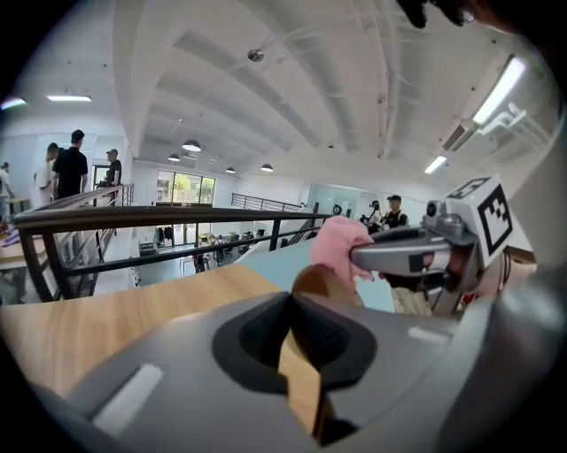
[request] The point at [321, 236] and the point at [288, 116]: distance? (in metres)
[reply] 4.947
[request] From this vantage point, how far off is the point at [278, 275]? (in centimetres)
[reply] 68.4
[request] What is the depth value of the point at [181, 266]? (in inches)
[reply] 184.6
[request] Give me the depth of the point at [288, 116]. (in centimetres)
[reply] 360.6
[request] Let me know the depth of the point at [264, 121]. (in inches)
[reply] 162.1
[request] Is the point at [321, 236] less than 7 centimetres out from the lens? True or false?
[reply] false
